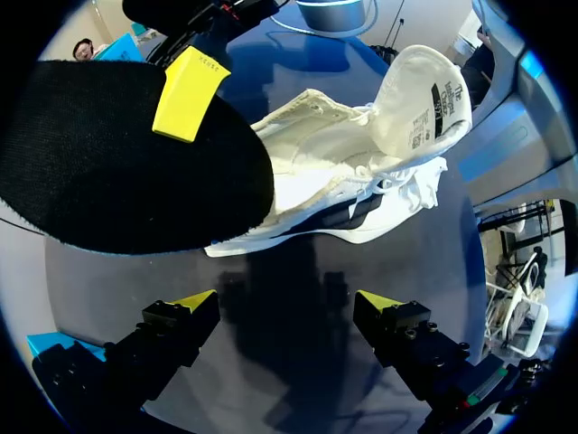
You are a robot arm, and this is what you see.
For this image, determine the depth of the shoe at (342,191). Round it.
10cm

How far back is the spot at (261,299) relative to the spot at (224,165), as seen by the camera? Round it.
10cm

Quick one: depth of the spot at (330,187)? Round it.
9cm

Determine the distance from the spot at (215,278) to the shoe at (342,191). Round it.
16cm

which one closer to camera, the spot at (398,126) or the spot at (432,296)?
The spot at (398,126)

Find the depth of the spot at (215,278). Round it.
18cm

dist the spot at (398,126) to the spot at (166,306)? Round it.
17cm

How much distance separates the camera from the spot at (166,306)? Round it.
7cm

